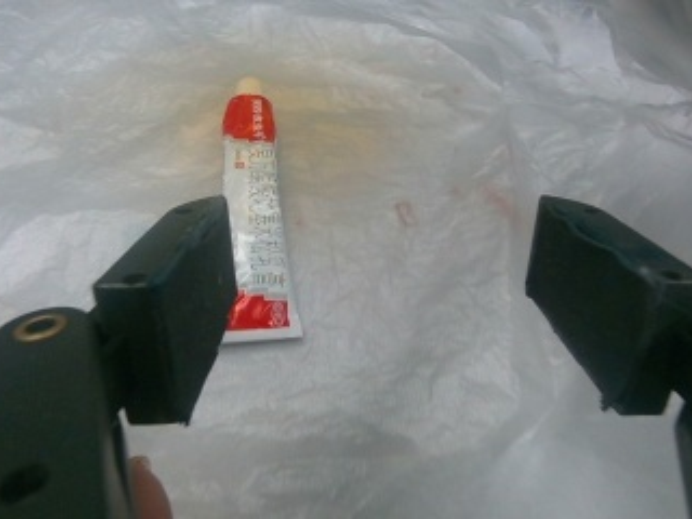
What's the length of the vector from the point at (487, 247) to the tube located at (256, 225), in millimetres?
95 mm
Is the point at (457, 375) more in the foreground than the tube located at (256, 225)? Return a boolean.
true
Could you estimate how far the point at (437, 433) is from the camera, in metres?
0.147 m
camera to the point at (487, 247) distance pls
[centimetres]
19.4 cm
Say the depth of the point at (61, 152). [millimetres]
208 mm
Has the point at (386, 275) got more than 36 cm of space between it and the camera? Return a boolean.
false
